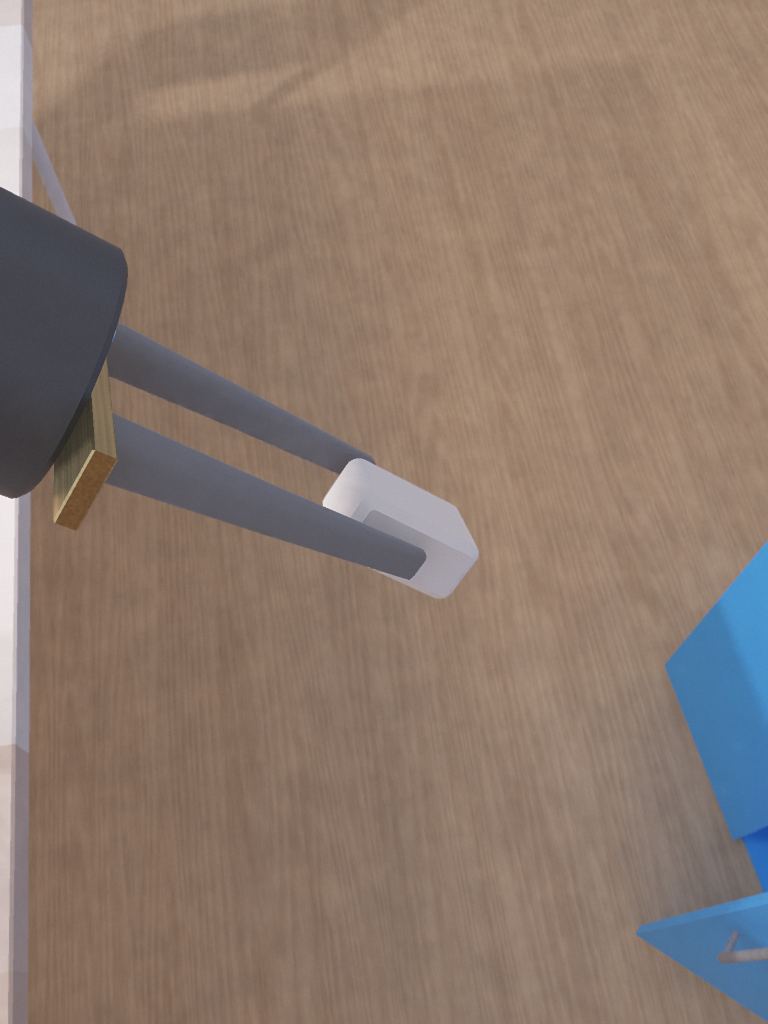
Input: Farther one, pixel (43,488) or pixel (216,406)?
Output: Pixel (43,488), by depth.
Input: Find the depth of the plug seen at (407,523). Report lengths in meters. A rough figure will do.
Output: The depth is 0.3 m.
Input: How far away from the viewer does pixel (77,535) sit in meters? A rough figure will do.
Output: Maybe 1.7 m.
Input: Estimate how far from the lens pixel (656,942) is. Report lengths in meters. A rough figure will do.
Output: Its depth is about 1.3 m.
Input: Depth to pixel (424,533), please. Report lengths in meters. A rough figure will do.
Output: 0.3 m from the camera.
